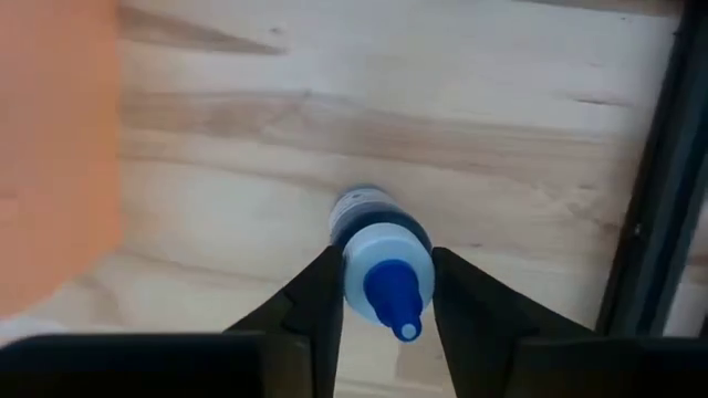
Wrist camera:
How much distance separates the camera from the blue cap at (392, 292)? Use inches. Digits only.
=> 3.4
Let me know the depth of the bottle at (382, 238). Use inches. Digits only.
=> 3.9
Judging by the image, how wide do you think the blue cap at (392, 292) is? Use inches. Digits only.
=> 0.5
